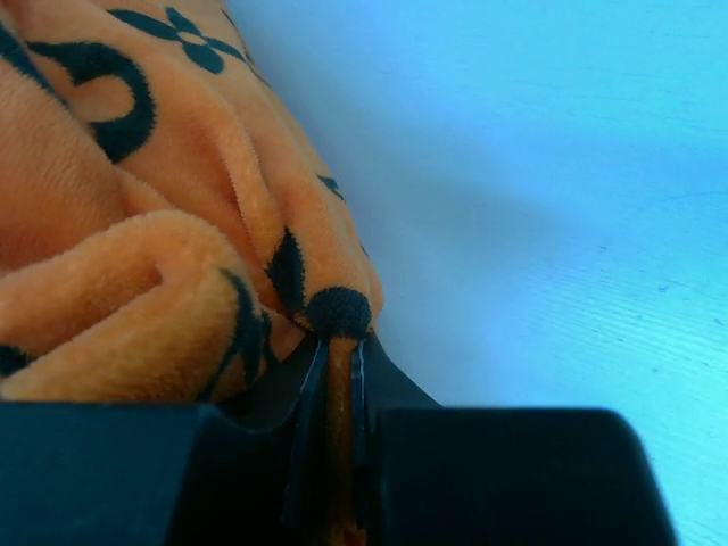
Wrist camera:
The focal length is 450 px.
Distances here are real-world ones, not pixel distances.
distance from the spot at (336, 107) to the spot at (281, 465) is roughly thirty-six centimetres
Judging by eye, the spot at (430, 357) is thirty-two centimetres from the camera.
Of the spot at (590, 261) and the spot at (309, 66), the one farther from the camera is the spot at (309, 66).
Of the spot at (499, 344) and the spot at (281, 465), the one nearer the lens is the spot at (281, 465).
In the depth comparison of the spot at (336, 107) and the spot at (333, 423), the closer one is the spot at (333, 423).
